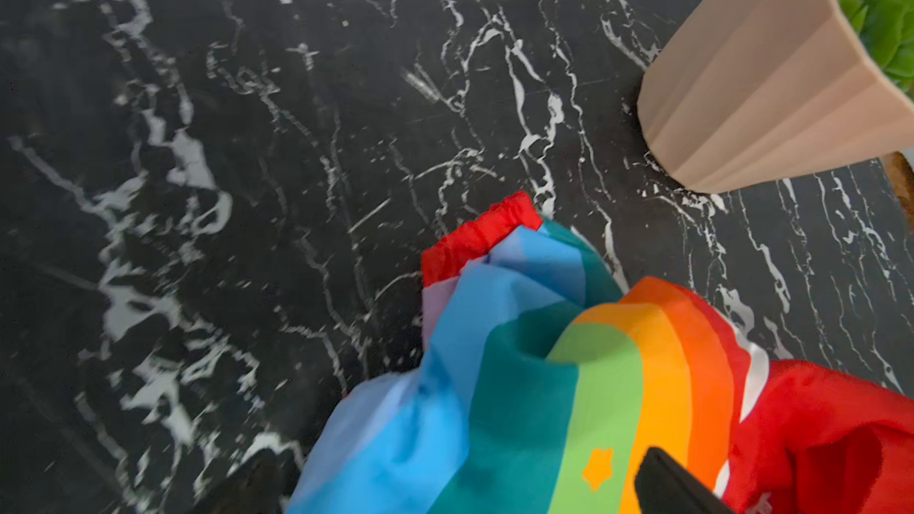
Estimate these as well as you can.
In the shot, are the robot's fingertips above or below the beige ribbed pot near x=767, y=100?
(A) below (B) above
(A)
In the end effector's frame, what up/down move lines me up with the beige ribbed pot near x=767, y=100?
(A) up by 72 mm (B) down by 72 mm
(A)
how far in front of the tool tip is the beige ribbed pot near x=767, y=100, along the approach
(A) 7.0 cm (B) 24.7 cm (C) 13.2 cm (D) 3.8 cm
(C)
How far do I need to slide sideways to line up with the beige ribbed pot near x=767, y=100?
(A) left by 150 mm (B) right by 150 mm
(B)
